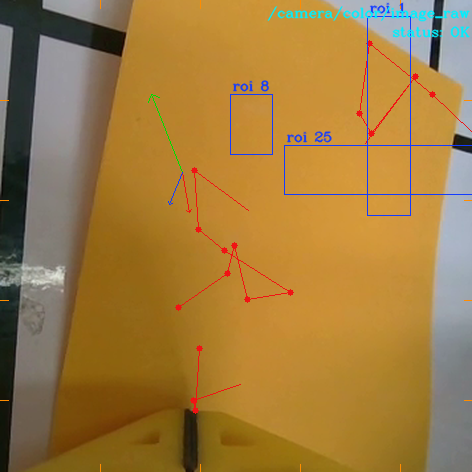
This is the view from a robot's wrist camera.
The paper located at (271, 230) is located 0.042m from the end effector's fingertips.
